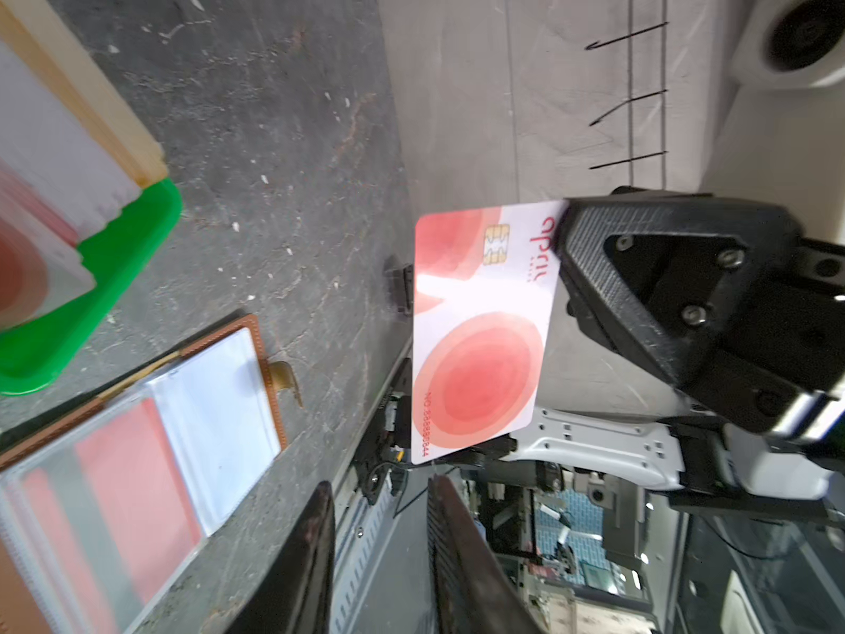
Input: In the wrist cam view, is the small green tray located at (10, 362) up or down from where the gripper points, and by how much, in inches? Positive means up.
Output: +0.8
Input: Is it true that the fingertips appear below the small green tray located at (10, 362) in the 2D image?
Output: yes
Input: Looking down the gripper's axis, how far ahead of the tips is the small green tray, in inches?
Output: 1.2
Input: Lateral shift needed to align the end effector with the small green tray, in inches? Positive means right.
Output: -4.6
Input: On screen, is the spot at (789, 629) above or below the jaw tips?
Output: below
